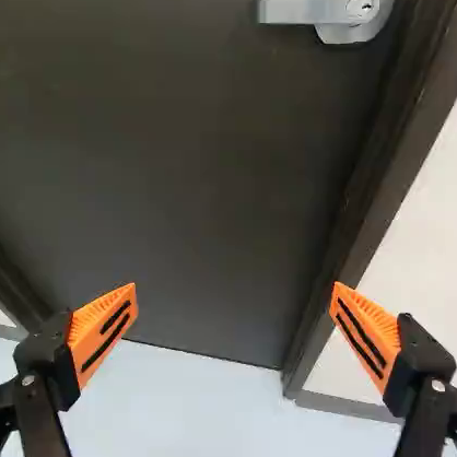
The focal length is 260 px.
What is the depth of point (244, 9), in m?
0.318
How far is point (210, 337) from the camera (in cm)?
83.9
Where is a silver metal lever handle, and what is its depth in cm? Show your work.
Location: (296, 9)
Opposite edges: (257, 1), (394, 1)
Span in the image = 394 - 257 = 137 px
Actual span: about 14.1 cm
Distance = focal length * actual span / span in the image = 260 * 14.1 / 137 = 26.8 cm
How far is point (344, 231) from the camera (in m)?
0.409
